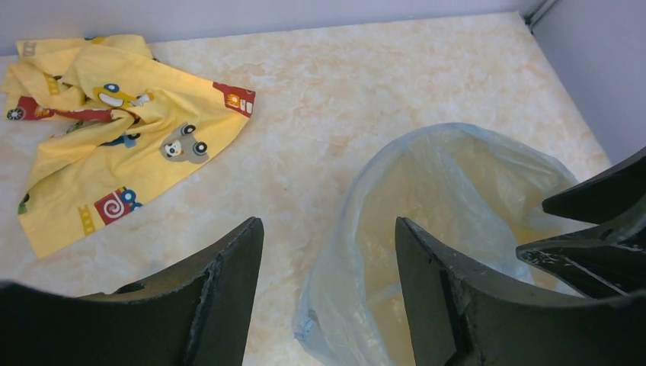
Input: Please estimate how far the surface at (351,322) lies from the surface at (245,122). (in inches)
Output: Close to 14.3 inches.
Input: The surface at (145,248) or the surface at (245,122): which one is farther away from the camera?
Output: Probably the surface at (245,122).
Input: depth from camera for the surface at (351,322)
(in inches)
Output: Maybe 9.0 inches.
